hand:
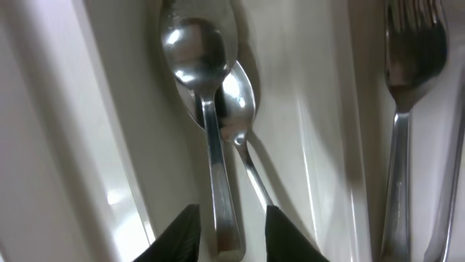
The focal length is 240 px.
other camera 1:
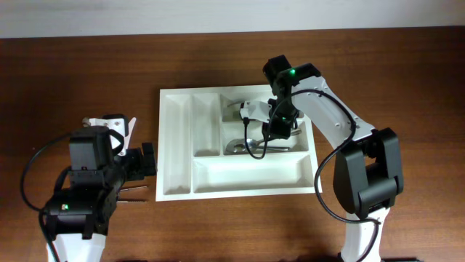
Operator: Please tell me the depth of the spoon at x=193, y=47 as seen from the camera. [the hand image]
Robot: The spoon at x=193, y=47 sits 112 mm from the camera.
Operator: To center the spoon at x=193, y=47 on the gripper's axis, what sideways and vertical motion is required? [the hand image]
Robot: The alignment correction needed for the spoon at x=193, y=47 in the gripper's frame is 18 mm left and 60 mm up.
